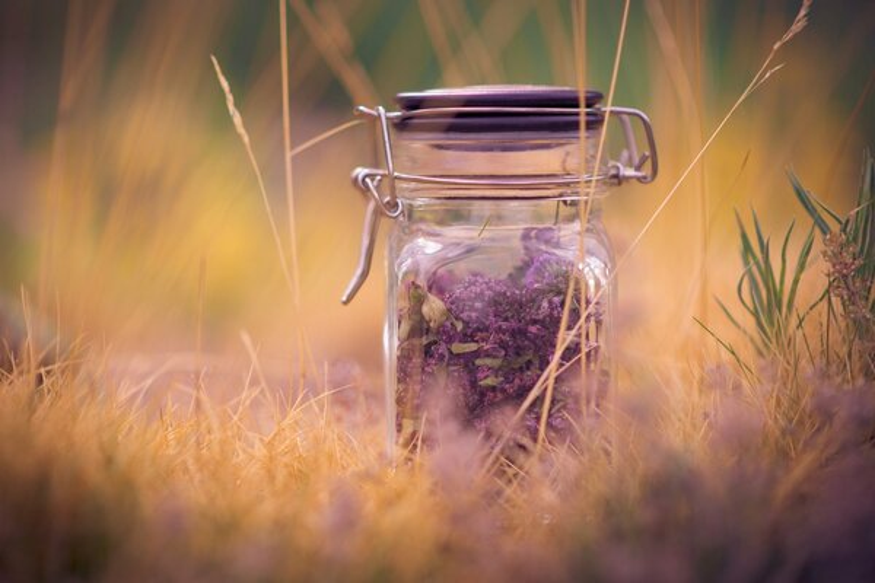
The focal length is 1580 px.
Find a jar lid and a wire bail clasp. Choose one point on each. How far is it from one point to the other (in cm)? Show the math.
Jar lid: pixel (498, 110), depth ≈ 37.1 cm
Wire bail clasp: pixel (554, 181), depth ≈ 38.5 cm
Difference in the image plane ≈ 2.1 cm
Depth difference = 38.5 - 37.1 = 1.4 cm
Total distance = sqrt(difference in the image plane^2 + depth difference^2) = sqrt(2.1^2 + 1.4^2) = 2.5 cm
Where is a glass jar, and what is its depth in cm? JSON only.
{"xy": [495, 261], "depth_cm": 38.8}
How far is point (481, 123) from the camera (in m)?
0.375
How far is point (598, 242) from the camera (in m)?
0.404
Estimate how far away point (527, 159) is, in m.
0.386
